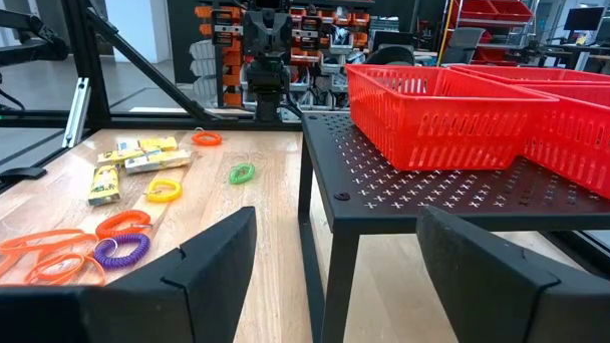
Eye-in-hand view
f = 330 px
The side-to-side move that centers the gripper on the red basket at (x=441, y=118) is 7.7 cm to the right.
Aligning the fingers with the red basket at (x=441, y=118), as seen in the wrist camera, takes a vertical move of 1.0 cm up.
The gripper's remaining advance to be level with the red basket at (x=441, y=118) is 10.8 cm.
